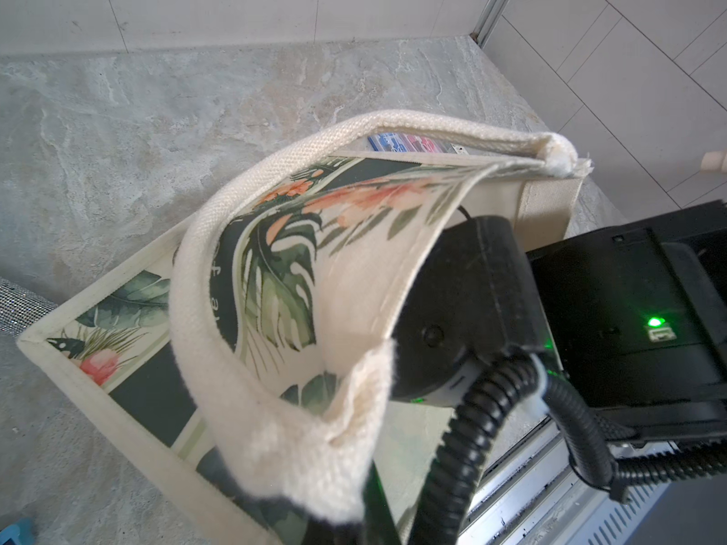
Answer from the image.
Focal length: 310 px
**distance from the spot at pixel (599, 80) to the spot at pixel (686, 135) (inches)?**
approx. 7.7 in

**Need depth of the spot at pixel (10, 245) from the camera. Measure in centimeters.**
approx. 29.7 cm

